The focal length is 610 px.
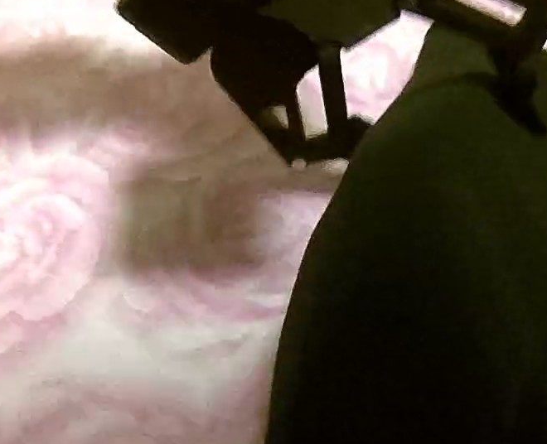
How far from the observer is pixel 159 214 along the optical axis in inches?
10.84

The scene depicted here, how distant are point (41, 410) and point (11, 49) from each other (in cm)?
24.4

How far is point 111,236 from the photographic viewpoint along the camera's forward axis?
0.871ft

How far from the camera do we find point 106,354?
229mm

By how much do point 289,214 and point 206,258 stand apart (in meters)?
0.044

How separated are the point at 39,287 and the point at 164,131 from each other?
4.10 inches

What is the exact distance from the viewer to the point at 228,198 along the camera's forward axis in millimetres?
284

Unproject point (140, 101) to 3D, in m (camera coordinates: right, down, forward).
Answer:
(-0.071, -0.066, 0.327)

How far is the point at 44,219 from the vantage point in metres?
0.268

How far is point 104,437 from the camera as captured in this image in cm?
20.8

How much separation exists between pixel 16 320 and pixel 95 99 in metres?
0.137

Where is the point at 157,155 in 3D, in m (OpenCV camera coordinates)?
(-0.056, -0.033, 0.300)

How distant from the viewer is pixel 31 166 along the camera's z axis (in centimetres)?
29.0

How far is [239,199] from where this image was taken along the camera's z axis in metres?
0.285
